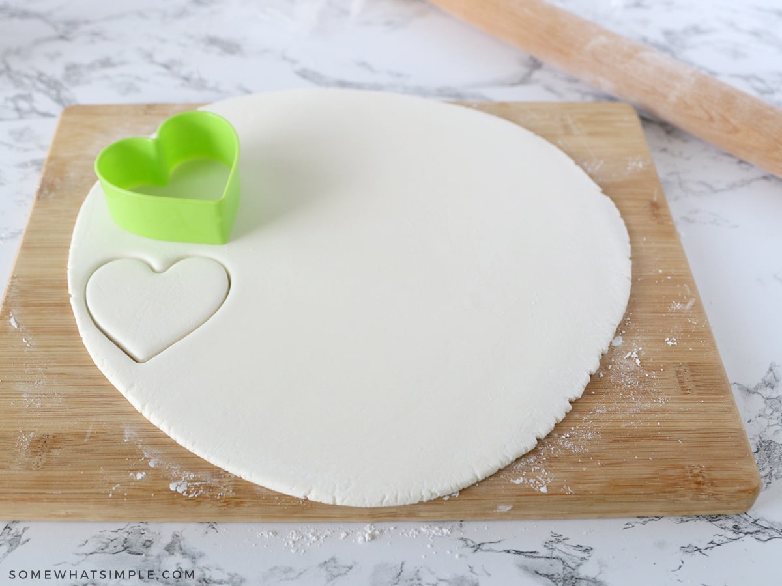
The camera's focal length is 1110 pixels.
Depth reading at the white fondant circle near x=376, y=300? Round it. Write numbers in words. Fifty-three centimetres
What depth does the camera see the green heart cookie cutter near x=159, y=169 at? Round it. Write numbers in words. Fifty-seven centimetres
Compare the surface at x=225, y=501 with the surface at x=71, y=226: which one is closer to the camera? The surface at x=225, y=501
Let me know the depth of the heart-shaped cutout in dough near x=155, y=302. Round it. Write numbers in words. Fifty-two centimetres
Is the surface at x=507, y=70 set back farther from the camera than the surface at x=479, y=181? (yes/no) Yes
Work out how far the green heart cookie cutter near x=159, y=169 is from the white fondant circle near x=376, y=300. Round it. Write numbers in words. Fourteen centimetres
distance from the surface at x=507, y=70 to the heart-shaped cutout in dough near x=155, y=302? Round it. Write numbers in words. Thirty centimetres
